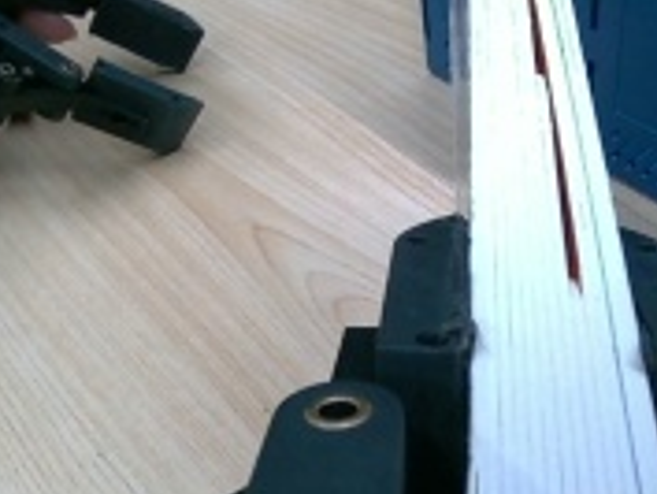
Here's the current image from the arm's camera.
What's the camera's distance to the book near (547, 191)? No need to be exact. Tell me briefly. Approximately 10 centimeters.
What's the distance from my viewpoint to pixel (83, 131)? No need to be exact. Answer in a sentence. Pixel (83, 131) sits about 34 centimeters away.
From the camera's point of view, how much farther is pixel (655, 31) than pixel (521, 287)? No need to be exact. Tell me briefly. Approximately 13 centimeters.
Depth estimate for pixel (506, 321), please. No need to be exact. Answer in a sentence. That's 8 centimeters.
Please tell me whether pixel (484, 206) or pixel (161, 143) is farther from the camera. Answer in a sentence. Pixel (161, 143) is deeper.
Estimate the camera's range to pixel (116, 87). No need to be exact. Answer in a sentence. The depth is 29 centimeters.
